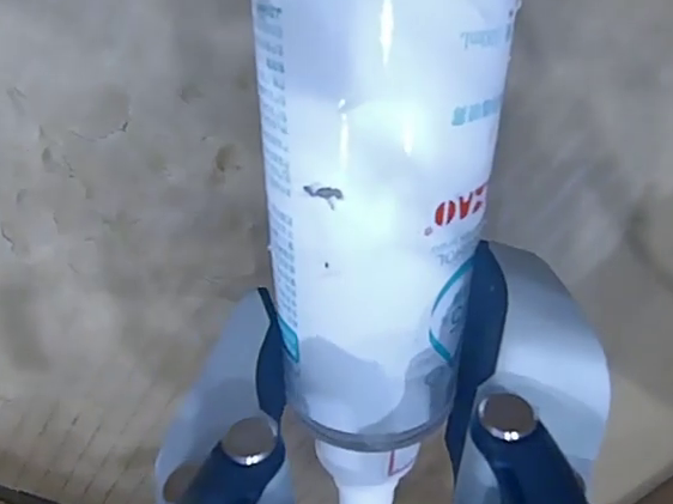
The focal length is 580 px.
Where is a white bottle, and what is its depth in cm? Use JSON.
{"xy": [382, 5], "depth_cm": 7.3}
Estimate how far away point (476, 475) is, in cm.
8.4
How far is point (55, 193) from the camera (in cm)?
13.5
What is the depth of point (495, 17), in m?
0.080
